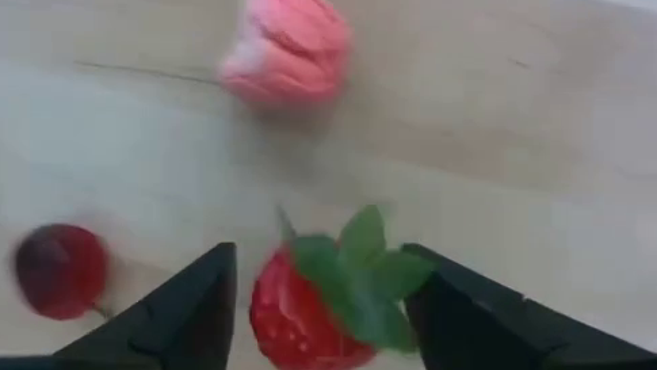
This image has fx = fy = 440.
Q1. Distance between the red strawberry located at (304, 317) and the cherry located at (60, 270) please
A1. 60mm

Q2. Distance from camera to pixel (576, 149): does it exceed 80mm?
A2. yes

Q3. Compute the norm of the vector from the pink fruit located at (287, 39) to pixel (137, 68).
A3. 43mm

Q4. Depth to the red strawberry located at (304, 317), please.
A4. 92mm

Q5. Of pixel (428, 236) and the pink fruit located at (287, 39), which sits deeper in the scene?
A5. pixel (428, 236)

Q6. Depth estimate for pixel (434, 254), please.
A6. 102mm

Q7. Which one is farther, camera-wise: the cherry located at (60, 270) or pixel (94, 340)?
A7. the cherry located at (60, 270)

